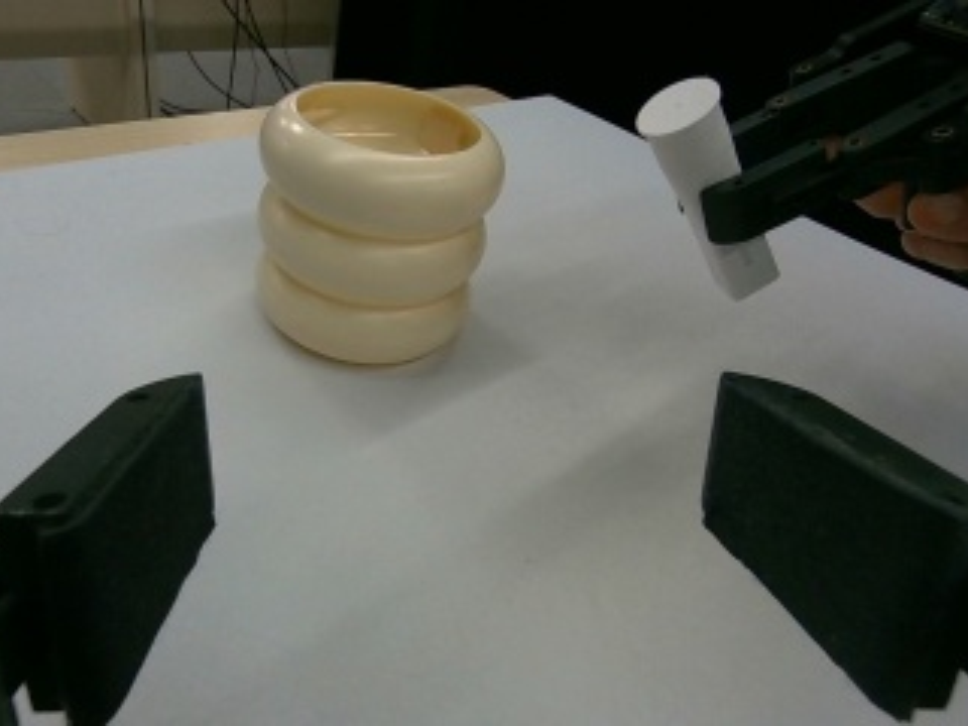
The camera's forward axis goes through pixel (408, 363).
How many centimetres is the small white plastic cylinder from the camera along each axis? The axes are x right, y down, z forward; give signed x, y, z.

(8.8, -7.7, 21.1)

